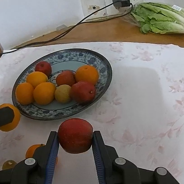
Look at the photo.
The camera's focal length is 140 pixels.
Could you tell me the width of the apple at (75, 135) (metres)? 0.028m
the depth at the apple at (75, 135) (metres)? 0.107m
